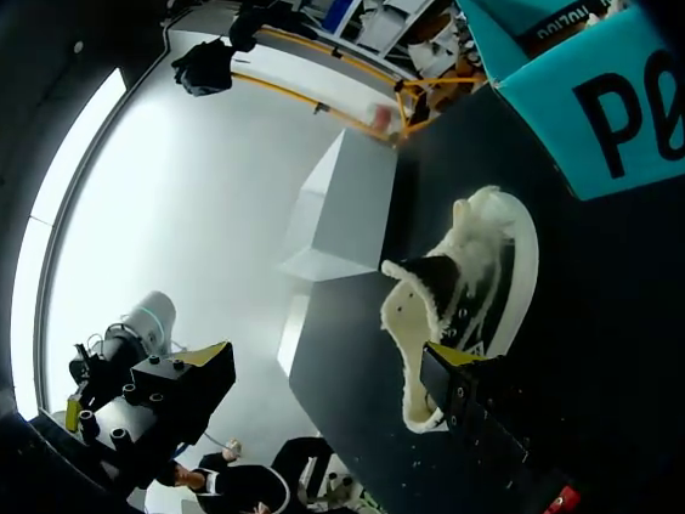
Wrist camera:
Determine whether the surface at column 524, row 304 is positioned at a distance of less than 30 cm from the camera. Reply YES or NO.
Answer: YES
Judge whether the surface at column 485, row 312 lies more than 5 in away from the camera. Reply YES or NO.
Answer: YES
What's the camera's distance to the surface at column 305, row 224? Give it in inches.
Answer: approximately 33.0 in
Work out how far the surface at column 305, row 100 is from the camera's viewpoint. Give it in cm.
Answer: approximately 130.6 cm
